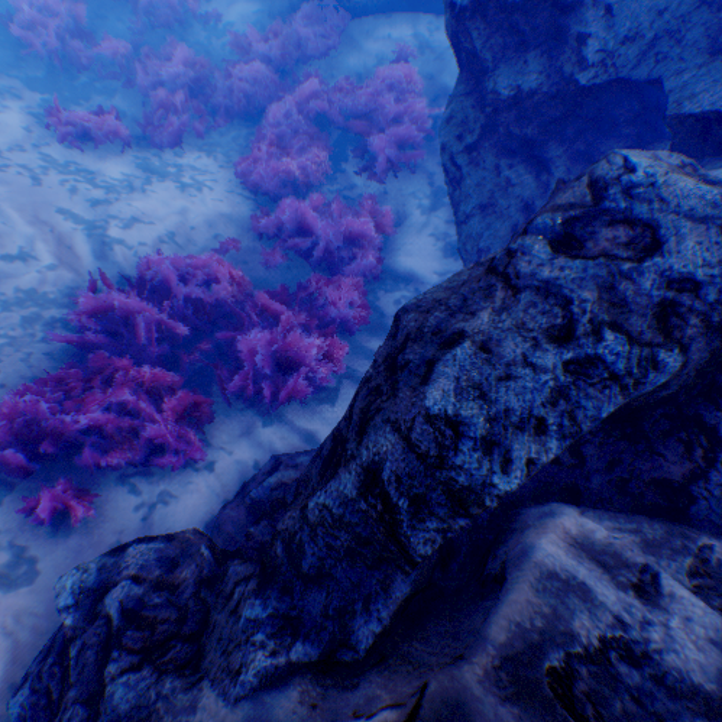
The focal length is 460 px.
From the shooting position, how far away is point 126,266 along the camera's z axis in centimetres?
618

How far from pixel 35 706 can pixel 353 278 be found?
17.4ft

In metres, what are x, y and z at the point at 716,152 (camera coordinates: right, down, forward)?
(3.08, -1.81, 4.20)

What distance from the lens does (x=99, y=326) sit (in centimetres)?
488

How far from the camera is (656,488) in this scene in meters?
2.71

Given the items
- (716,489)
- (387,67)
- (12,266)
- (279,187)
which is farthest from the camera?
(387,67)

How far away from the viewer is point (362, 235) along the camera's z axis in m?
7.14

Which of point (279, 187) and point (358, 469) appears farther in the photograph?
point (279, 187)

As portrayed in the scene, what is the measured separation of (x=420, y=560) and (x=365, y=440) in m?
0.59

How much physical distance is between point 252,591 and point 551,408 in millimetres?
1699

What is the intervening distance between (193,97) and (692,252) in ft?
32.1

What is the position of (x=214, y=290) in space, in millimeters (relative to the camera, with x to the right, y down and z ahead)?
(-1896, -913, 5895)

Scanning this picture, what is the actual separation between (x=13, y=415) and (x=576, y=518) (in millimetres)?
4325

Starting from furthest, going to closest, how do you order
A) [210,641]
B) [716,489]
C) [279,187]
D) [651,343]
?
[279,187] → [716,489] → [210,641] → [651,343]

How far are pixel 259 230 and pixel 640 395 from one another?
237 inches

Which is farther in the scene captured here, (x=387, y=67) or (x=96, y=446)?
(x=387, y=67)

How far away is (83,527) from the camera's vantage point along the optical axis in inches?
147

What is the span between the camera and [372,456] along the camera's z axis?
6.94 feet

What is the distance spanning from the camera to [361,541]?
2.22 metres

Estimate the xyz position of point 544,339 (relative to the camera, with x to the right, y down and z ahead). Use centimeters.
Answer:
(82, -10, 212)

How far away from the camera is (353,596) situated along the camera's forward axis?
2.25 meters

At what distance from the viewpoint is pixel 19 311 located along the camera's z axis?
205 inches

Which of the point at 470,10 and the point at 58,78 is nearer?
the point at 470,10
